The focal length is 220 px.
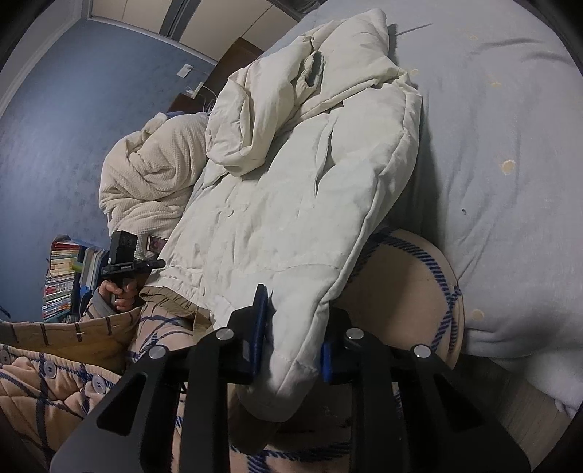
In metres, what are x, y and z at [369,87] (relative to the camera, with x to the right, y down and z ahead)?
(0.096, -0.184, 0.219)

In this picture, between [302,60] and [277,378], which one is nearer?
[277,378]

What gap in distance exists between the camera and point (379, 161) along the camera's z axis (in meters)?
0.130

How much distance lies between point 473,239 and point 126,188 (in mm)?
1148

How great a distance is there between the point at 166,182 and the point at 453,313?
1.080 metres

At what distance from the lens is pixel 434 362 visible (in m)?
0.061

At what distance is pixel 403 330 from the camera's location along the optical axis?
11.1 cm

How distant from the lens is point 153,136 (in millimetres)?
891

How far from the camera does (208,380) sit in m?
0.057

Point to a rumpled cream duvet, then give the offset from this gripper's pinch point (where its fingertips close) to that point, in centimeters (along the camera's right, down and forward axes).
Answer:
[153, 175], offset (-63.4, -32.4, 74.2)

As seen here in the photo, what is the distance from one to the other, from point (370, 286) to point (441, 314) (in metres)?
0.052

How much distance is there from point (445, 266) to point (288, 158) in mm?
222

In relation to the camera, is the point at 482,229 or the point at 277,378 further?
the point at 482,229

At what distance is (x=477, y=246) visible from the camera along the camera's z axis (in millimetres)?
120

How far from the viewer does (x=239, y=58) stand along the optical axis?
111.0 centimetres

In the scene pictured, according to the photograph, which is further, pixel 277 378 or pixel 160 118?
pixel 160 118

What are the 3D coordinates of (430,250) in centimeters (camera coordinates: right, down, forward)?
(9.8, 0.9, 13.6)

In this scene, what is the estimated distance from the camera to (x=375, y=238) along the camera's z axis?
152 millimetres
